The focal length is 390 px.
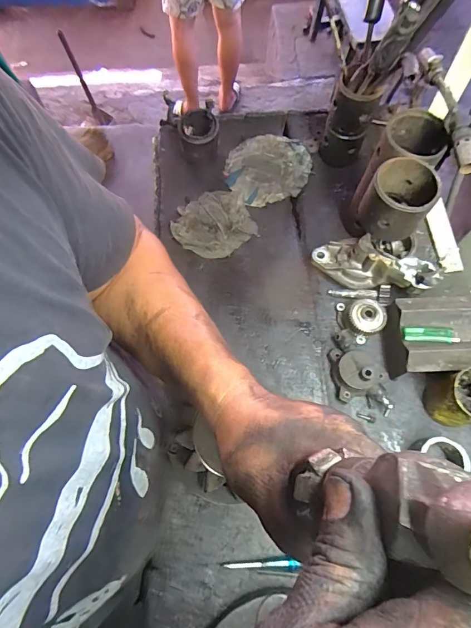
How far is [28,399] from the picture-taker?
0.759ft

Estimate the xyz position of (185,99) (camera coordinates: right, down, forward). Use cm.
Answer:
(-27.4, -116.7, 213.2)

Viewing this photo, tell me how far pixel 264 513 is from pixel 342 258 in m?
0.546

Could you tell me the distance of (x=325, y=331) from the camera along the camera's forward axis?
2.301 feet

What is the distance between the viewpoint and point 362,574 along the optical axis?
0.126 metres

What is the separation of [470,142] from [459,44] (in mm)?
226

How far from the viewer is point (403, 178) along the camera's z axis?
1.898ft

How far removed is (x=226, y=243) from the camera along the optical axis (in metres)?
0.769

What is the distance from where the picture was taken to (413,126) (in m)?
0.597

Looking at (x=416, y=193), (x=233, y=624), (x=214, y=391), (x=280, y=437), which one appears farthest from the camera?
(x=416, y=193)

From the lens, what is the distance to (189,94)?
2.193 m

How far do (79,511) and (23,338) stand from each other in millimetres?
132

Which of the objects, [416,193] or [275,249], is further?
[275,249]

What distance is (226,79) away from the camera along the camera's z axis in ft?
7.328

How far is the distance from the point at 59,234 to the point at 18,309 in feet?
0.202

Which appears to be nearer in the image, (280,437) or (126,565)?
(280,437)

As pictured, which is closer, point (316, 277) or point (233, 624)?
point (233, 624)

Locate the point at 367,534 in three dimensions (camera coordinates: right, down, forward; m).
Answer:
(0.045, 0.074, 0.133)

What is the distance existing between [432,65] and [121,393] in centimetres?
66.8

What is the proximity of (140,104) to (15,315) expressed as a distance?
2.427m

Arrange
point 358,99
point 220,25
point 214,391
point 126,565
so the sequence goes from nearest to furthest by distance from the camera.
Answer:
point 214,391 → point 126,565 → point 358,99 → point 220,25

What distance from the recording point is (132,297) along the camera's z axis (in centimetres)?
37.3

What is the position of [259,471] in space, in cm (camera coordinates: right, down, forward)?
(1.5, 9.6, 23.8)
